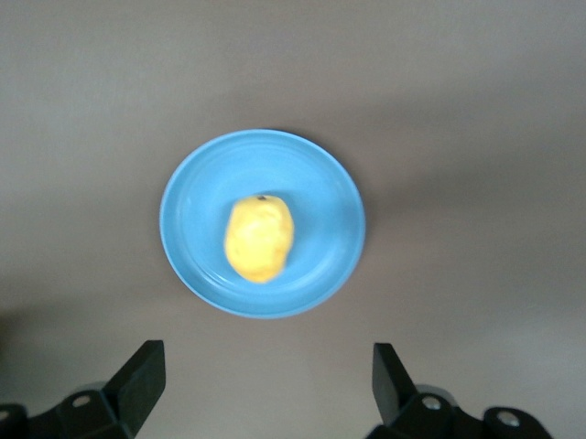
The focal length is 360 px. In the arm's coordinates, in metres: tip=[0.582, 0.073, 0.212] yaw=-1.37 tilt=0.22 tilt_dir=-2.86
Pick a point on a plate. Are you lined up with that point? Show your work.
Plate: pixel (239, 165)
Going straight down, the gripper lands at: (278, 224)
Offset right in the image ~ -0.038 m
Offset up in the image ~ 0.049 m
Image right, in the arm's axes = (cos(yaw), sin(yaw)) = (cos(-1.37), sin(-1.37)) = (0.199, -0.980)
Image up, in the arm's axes = (-sin(yaw), cos(yaw)) = (0.980, 0.199)
Move = offset right * image right + offset up * image up = -0.038 * (0.199, -0.980) + 0.049 * (0.980, 0.199) = (0.040, 0.047) m
New position = tip + move = (0.582, 0.073) + (0.040, 0.047) = (0.622, 0.120) m
Distance to move = sqrt(0.040**2 + 0.047**2) = 0.062 m
Lined up (within 0.02 m)? 0.062 >= 0.02, so no
